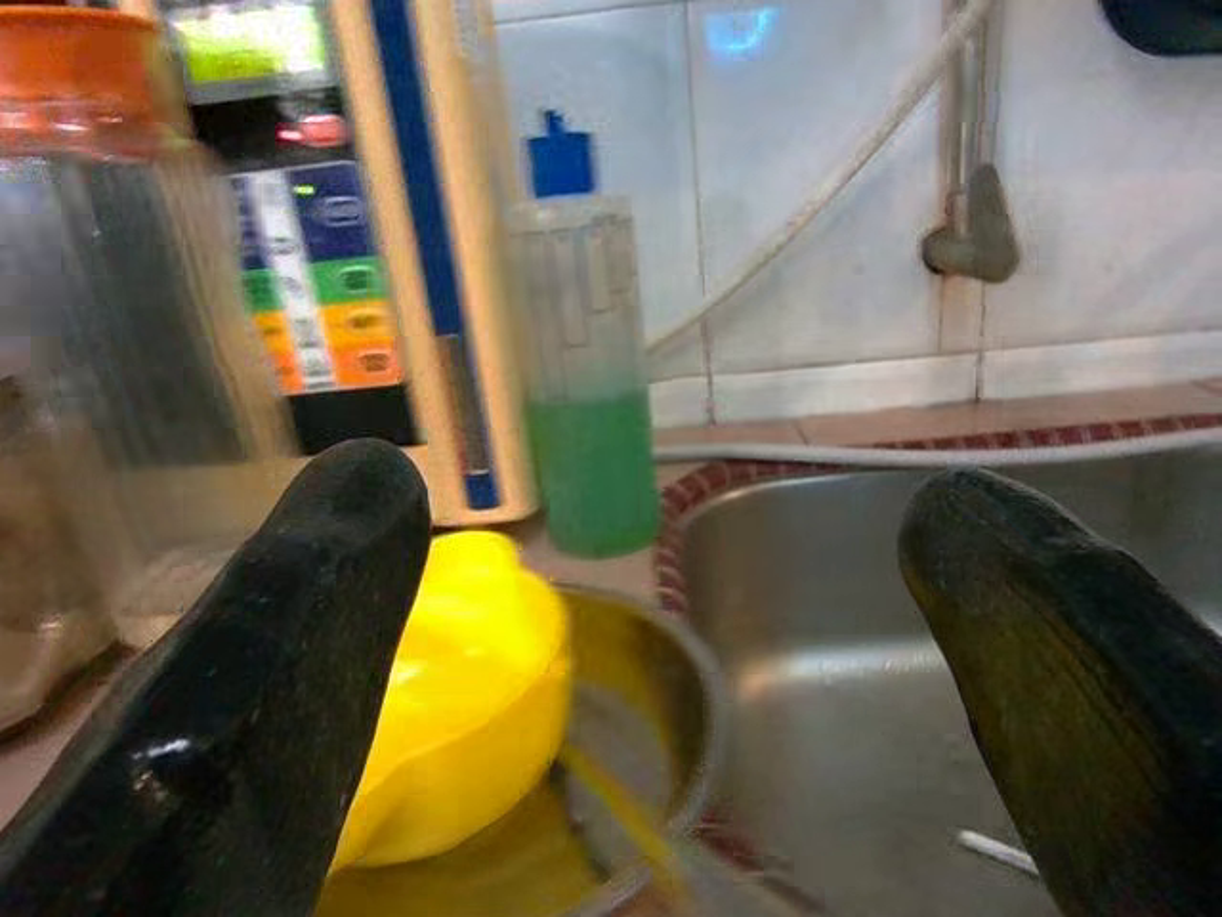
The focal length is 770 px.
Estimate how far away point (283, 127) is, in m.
0.325
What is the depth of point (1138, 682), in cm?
6.0
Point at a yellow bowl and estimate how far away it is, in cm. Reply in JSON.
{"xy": [468, 736], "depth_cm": 19.2}
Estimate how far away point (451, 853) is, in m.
0.206
